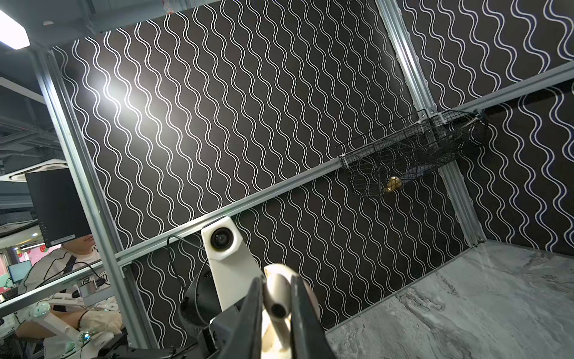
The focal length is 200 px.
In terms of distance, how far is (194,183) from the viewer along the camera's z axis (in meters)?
0.560

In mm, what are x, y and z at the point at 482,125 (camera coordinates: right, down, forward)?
(583, -131, 568)

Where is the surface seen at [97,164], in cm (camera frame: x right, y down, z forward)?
(-46.8, -2.4, 52.3)

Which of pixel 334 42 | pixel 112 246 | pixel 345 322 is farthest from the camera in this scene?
pixel 334 42

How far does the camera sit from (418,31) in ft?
2.105

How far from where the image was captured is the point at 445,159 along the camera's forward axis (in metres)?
0.573

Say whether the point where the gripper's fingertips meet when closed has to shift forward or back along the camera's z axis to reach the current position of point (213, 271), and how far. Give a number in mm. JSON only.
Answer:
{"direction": "forward", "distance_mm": 101}

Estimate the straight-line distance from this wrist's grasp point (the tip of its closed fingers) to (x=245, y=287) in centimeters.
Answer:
12.4

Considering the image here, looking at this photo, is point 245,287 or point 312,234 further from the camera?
point 312,234

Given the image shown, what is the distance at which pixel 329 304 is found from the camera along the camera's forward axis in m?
0.605

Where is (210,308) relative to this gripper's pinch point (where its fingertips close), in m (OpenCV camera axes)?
(-0.076, 0.096, 0.140)

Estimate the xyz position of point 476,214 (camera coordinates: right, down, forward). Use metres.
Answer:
(0.666, 0.123, 0.666)

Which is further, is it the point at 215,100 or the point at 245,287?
the point at 215,100

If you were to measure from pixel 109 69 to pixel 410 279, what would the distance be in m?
1.069

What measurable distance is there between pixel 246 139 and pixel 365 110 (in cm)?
40.3

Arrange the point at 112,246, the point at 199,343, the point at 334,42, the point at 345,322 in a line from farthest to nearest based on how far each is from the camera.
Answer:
the point at 334,42, the point at 345,322, the point at 112,246, the point at 199,343

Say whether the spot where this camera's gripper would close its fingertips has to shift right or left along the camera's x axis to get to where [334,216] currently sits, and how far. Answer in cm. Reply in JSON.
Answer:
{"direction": "right", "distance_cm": 18.2}

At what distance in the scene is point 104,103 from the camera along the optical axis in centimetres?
53.4

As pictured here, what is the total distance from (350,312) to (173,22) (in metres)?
0.958

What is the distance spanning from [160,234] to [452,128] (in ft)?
2.954

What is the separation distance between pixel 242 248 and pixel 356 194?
1.716 feet

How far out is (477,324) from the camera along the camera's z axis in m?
0.409

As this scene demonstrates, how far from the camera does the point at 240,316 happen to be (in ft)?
0.230

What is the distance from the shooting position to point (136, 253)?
19.62 inches

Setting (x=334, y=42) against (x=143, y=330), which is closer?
(x=143, y=330)

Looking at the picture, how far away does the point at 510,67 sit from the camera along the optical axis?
483 millimetres

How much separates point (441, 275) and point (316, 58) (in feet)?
2.319
